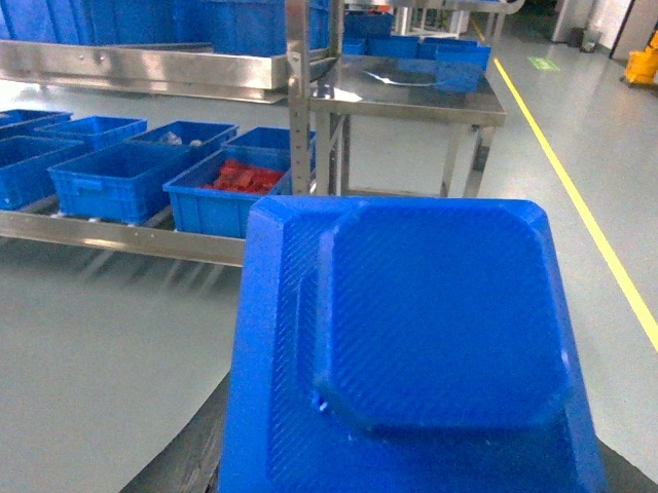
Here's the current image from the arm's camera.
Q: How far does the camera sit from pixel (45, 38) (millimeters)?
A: ~1094 millimeters
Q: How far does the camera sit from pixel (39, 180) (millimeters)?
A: ~1510 millimeters
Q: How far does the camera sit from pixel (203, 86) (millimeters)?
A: ~1027 millimeters
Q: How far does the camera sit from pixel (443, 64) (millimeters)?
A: ~1590 millimeters
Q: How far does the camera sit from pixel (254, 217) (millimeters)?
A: ~80 millimeters
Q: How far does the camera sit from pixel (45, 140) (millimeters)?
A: ~1735 millimeters
